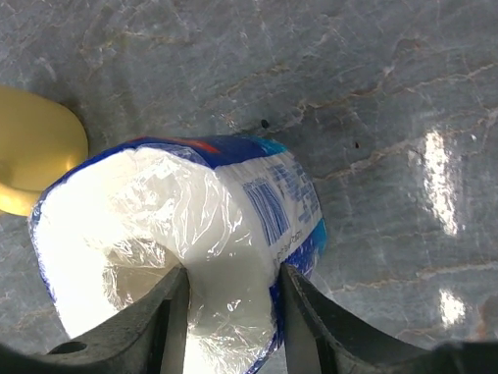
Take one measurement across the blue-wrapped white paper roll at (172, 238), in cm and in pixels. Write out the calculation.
Physical span ≈ 9.2 cm
Endpoints: (63, 177), (278, 298)
Span in the image = √((278 − 63)² + (298 − 177)²) = 247 px
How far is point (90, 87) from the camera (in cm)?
26.2
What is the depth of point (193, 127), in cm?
24.2
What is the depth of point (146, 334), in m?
0.084
